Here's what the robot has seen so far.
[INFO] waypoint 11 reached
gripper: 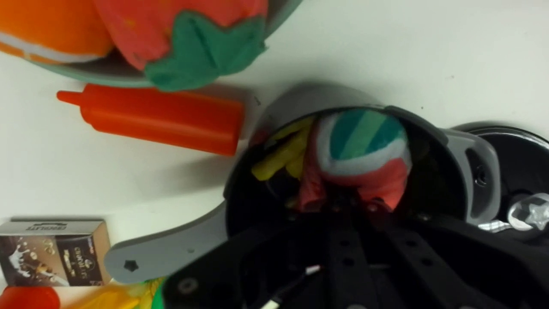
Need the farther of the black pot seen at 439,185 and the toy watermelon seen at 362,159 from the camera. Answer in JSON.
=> {"result": "black pot"}
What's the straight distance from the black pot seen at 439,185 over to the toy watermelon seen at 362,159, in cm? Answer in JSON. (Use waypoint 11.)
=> {"result_cm": 5.5}
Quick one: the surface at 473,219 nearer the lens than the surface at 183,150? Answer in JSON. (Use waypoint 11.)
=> {"result": true}
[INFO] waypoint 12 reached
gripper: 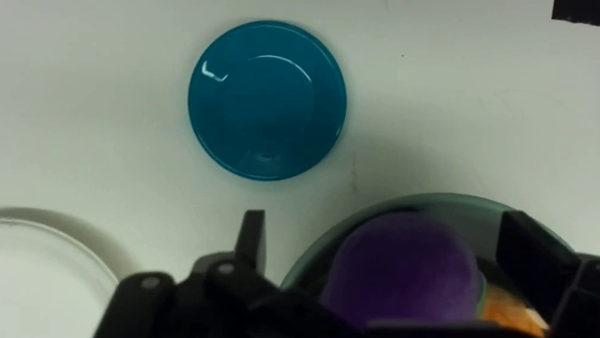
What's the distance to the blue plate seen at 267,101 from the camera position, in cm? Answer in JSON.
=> {"result_cm": 27.8}
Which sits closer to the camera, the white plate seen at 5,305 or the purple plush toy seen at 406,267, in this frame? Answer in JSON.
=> {"result": "purple plush toy"}
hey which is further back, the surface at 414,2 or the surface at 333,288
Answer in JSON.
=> {"result": "surface at 414,2"}
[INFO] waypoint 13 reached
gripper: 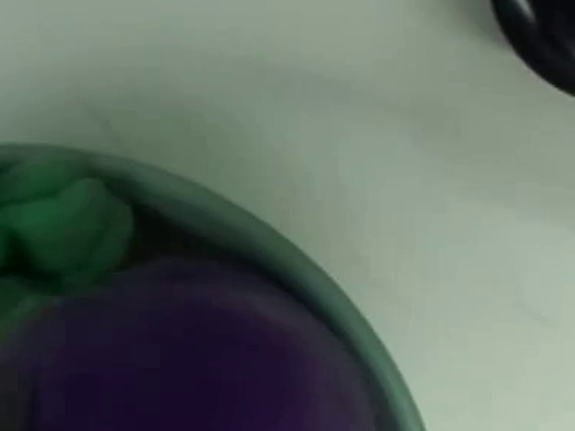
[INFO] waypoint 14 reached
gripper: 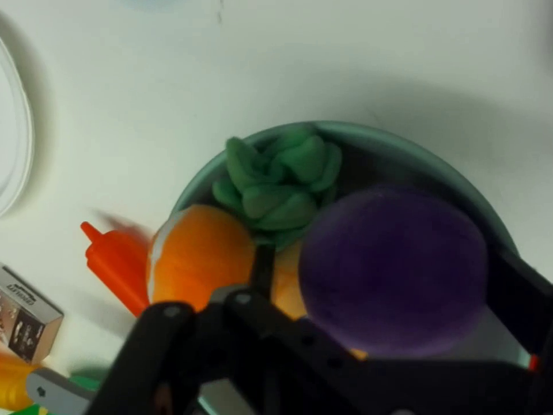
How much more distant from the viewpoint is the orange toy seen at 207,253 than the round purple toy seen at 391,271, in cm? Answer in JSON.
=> {"result_cm": 4.0}
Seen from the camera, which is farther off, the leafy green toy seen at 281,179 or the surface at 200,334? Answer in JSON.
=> {"result": "leafy green toy seen at 281,179"}
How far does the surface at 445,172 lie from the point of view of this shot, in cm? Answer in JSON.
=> {"result_cm": 17.3}
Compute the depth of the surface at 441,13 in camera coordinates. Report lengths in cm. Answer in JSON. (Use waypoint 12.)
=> {"result_cm": 28.1}
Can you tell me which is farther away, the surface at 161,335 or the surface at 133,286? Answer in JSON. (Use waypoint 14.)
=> {"result": "surface at 133,286"}
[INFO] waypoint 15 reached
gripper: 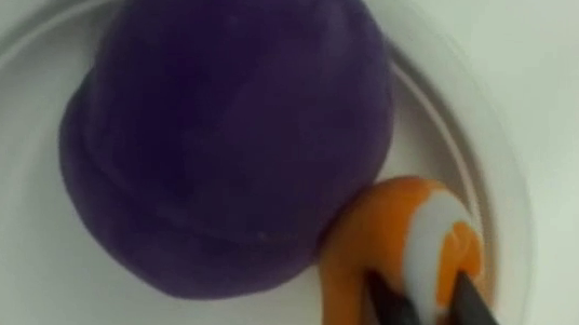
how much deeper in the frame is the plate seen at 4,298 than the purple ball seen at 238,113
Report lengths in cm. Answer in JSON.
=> {"result_cm": 7.1}
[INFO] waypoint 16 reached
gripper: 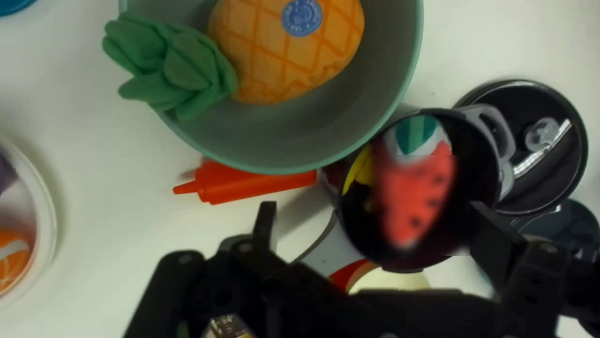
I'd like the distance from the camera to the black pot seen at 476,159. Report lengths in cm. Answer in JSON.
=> {"result_cm": 24.5}
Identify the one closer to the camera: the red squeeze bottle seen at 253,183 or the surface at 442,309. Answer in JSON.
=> {"result": "surface at 442,309"}
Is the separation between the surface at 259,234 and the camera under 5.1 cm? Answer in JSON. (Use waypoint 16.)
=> {"result": false}
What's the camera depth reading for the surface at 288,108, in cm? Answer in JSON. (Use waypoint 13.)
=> {"result_cm": 29.1}
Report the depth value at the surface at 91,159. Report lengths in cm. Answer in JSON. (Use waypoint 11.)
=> {"result_cm": 22.8}
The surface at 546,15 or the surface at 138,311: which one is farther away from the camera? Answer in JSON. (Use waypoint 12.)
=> {"result": "surface at 546,15"}
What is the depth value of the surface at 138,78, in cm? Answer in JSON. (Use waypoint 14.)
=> {"result_cm": 29.8}
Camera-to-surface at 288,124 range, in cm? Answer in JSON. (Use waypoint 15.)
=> {"result_cm": 15.9}
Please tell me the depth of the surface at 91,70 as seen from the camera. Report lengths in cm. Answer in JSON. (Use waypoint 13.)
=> {"result_cm": 28.6}
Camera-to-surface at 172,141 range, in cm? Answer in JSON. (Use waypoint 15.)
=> {"result_cm": 15.8}
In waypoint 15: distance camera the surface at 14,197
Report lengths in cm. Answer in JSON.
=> {"result_cm": 21.7}
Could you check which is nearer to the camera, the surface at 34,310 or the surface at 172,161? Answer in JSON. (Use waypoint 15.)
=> {"result": "surface at 172,161"}
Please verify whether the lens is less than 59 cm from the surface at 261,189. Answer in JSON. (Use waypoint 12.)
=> {"result": true}
